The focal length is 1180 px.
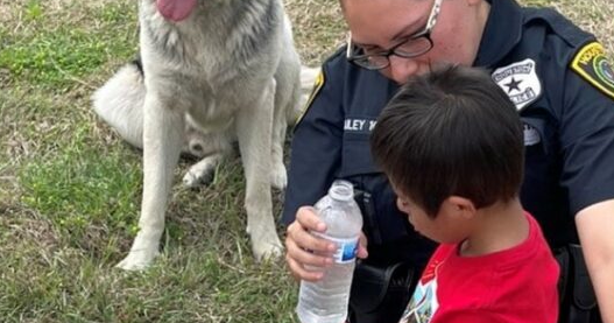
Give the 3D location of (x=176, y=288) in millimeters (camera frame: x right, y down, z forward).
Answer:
(-392, 383, 3597)

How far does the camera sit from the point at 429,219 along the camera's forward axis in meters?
2.19

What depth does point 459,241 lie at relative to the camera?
2234 millimetres

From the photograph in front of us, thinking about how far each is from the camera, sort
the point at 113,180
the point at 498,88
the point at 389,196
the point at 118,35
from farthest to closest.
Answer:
the point at 118,35
the point at 113,180
the point at 389,196
the point at 498,88

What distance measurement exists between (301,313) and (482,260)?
55cm

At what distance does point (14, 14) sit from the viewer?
554 cm

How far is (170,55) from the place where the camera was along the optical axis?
12.9ft

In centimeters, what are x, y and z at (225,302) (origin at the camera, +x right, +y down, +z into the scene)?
(-24, 42, 354)

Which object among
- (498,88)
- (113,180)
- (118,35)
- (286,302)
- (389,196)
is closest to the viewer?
(498,88)

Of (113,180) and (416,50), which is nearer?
(416,50)

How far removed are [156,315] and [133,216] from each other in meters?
0.66

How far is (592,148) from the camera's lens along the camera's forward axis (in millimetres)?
2464

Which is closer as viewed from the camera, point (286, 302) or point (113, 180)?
point (286, 302)

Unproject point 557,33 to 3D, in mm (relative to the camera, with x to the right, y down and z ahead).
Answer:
(573, -293, 2660)

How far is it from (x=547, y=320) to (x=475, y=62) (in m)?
0.64

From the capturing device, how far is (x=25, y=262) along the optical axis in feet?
12.1

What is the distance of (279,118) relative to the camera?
175 inches

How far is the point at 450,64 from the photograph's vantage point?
7.74 feet

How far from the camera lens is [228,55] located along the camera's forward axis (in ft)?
12.9

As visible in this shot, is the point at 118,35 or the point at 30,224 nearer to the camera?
the point at 30,224

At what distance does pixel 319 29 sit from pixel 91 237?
184cm

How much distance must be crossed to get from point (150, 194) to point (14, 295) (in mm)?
593

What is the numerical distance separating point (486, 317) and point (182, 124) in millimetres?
2143
